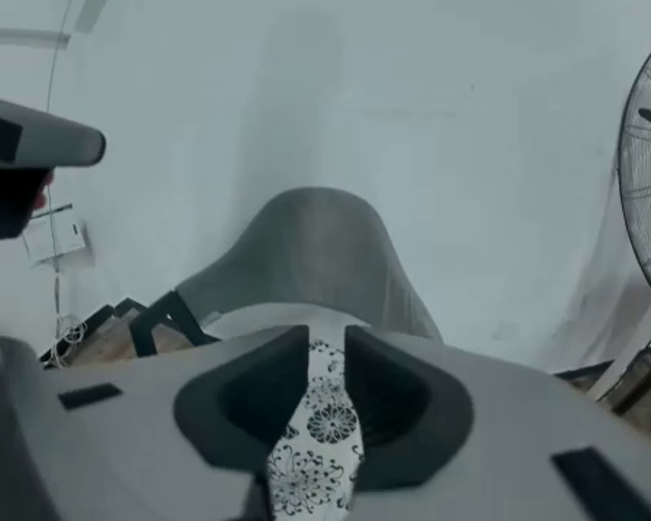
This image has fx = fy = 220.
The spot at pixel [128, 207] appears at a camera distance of 72.6 centimeters.
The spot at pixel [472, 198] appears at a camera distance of 46.6 centimeters.
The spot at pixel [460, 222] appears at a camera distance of 50.0 centimeters.
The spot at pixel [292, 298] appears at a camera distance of 54.5 centimeters.
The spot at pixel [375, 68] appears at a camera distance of 36.7 centimeters.
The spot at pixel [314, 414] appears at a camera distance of 40.1 centimeters.
